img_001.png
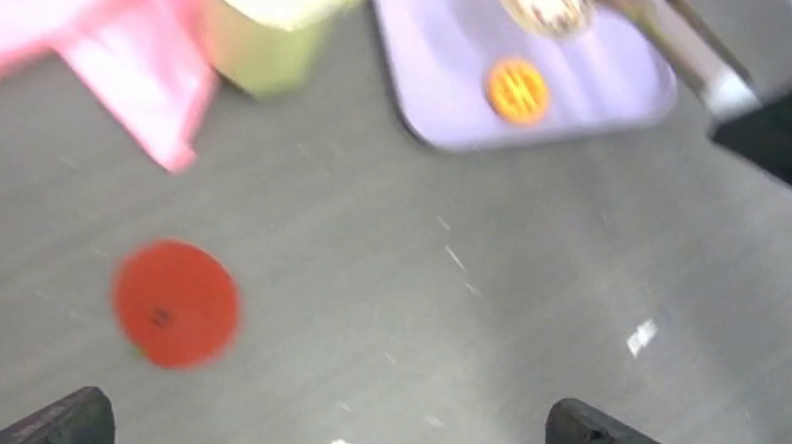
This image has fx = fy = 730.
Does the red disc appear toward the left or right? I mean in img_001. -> left
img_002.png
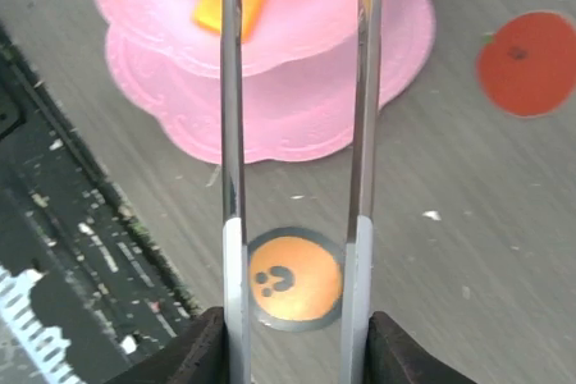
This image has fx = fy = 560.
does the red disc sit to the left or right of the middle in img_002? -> right
